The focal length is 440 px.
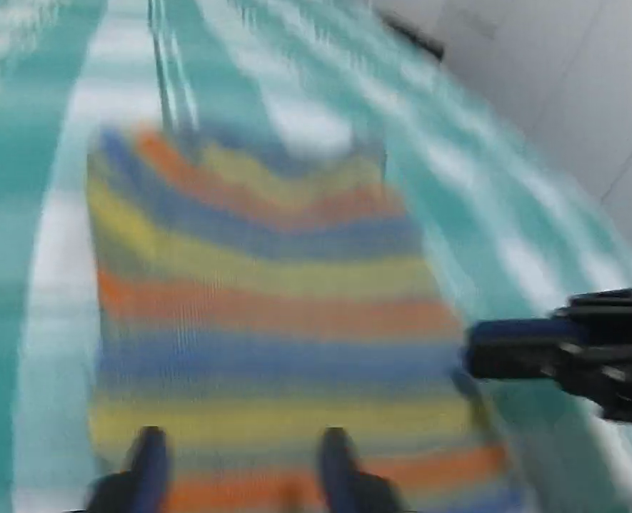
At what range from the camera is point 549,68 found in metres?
1.393

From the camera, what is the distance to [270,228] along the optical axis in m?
0.257

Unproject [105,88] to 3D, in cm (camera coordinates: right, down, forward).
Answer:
(-17.6, -15.6, 33.9)

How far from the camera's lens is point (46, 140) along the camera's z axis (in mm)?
252

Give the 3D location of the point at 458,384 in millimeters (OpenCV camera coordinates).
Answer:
(80, 66, 225)

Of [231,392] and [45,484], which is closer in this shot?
[45,484]

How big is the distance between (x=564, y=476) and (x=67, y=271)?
0.957 ft

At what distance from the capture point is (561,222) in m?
0.504

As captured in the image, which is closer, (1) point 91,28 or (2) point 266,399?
(2) point 266,399

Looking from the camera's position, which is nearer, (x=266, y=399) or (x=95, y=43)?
(x=266, y=399)

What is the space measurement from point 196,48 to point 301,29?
0.368 m

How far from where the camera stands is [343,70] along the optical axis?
638mm

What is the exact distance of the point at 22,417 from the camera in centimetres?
12.8

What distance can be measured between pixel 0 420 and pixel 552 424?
0.952ft

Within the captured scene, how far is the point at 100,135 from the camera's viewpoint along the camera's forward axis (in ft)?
0.907

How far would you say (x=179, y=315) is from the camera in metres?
0.188

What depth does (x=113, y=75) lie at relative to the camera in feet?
1.201

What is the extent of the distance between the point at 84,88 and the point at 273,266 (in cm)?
25.0

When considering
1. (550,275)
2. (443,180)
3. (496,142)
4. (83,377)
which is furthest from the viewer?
(496,142)

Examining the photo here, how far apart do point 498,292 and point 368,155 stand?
0.168 metres

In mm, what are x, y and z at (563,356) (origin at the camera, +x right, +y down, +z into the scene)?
(118, 41, 182)

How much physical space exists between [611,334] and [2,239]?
1.005ft

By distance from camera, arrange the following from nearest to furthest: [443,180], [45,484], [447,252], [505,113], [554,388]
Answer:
1. [45,484]
2. [554,388]
3. [447,252]
4. [443,180]
5. [505,113]
